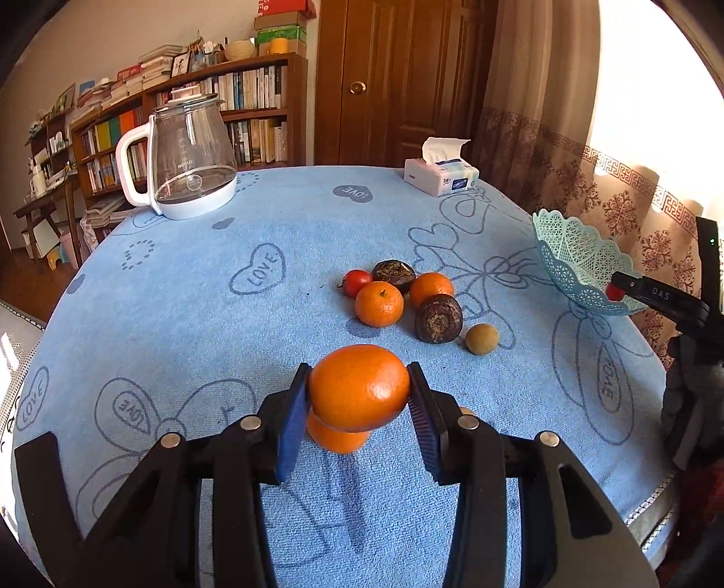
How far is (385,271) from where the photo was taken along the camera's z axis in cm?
26.3

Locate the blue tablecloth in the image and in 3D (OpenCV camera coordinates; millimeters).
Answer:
(272, 235), at (-107, -77, 326)

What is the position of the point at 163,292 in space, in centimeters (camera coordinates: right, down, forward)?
(-20.5, -0.6, 23.9)

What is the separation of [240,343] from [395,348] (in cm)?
12.7

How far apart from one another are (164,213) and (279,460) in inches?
17.83

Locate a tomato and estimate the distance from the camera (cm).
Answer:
(356, 282), 24.9 cm

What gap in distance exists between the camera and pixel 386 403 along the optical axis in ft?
0.326

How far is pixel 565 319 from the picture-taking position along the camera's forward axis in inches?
10.08

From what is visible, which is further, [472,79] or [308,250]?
[472,79]

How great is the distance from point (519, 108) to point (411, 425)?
43.91 inches

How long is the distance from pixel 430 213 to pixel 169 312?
369 mm

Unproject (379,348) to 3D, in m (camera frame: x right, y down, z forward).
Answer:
(0.008, 0.021, 0.112)

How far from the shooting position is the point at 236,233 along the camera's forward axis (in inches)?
12.84

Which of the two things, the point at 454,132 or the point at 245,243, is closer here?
the point at 245,243

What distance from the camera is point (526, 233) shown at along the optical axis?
1.295ft

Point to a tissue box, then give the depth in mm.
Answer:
(441, 174), 435 mm

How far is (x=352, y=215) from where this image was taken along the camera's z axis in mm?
375

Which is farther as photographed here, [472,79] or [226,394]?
[472,79]

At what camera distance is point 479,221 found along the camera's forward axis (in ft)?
1.316

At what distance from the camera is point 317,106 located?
44.13 inches

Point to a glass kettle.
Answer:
(190, 168)
